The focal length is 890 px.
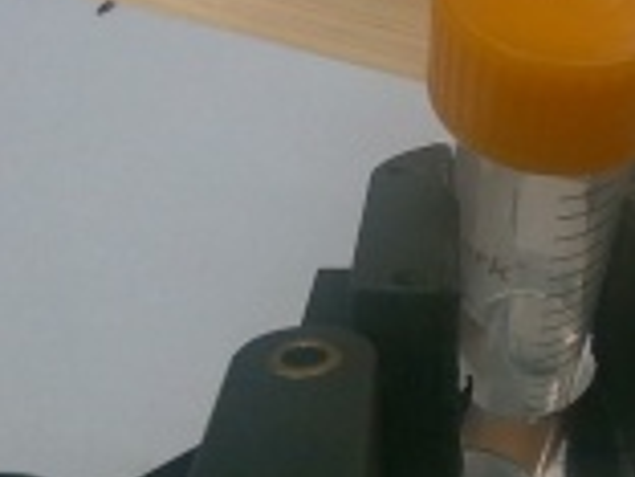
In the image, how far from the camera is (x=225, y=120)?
23.7 centimetres

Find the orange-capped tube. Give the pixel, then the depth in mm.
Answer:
[551, 152], 62 mm

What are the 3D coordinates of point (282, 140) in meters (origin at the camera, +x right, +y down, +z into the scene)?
(-0.008, -0.025, 0.231)

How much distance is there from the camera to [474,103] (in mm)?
61

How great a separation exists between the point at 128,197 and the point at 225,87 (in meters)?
0.042

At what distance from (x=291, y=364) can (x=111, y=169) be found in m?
0.162

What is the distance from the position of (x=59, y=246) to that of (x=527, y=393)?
149 millimetres

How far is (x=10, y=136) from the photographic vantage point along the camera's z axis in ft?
0.780

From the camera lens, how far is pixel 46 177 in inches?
9.01

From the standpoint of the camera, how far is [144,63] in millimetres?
252

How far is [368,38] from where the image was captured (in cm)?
28.3

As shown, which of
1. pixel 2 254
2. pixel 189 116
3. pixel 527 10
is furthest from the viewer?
pixel 189 116

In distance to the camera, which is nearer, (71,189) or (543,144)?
(543,144)

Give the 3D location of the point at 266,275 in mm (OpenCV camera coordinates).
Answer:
(-11, 8, 206)

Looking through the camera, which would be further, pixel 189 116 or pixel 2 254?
pixel 189 116

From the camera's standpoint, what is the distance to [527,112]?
0.059 metres

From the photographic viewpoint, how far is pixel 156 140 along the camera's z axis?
0.234 meters
